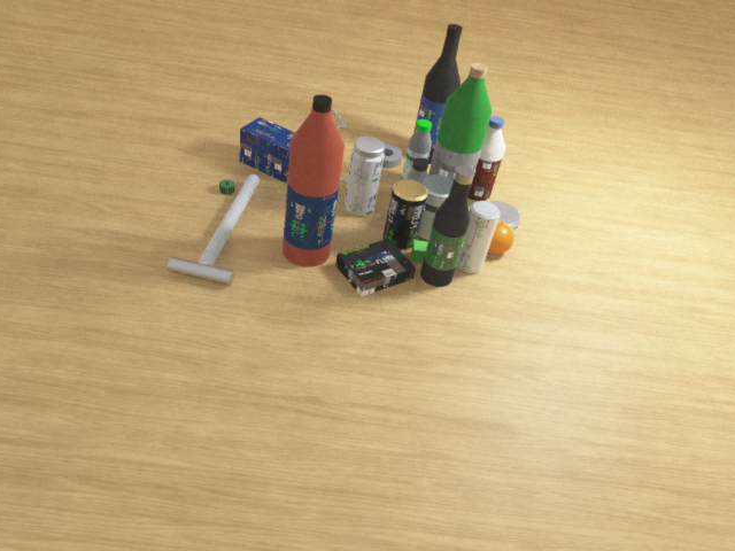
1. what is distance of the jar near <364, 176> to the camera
132.8cm
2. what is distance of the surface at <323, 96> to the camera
109.5cm
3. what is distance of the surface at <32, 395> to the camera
97.5cm
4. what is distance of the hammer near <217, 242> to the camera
123.9cm
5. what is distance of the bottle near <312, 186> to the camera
114.5cm
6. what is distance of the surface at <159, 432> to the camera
96.0cm
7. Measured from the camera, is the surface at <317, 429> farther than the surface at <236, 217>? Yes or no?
no
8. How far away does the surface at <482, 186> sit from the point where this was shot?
144.7cm
